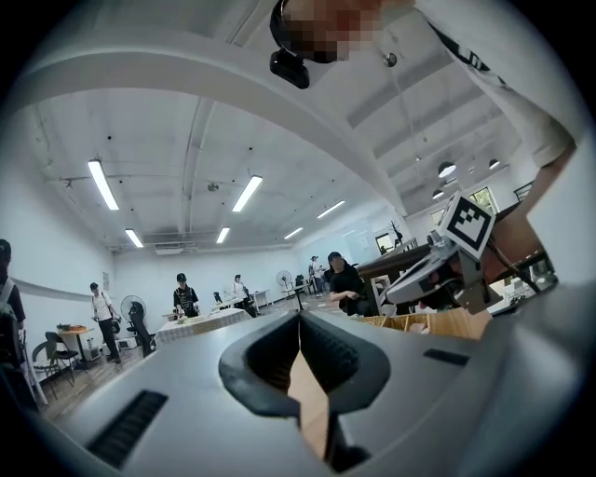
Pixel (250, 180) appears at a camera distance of 2.49m.
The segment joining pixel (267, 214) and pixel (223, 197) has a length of 2.23m.
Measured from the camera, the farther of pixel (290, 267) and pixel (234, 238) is pixel (290, 267).
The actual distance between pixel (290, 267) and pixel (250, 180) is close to 5.71m.
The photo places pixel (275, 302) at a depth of 6.86m.
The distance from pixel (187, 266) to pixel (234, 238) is 2.37m.
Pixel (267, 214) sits 5.96m from the camera.
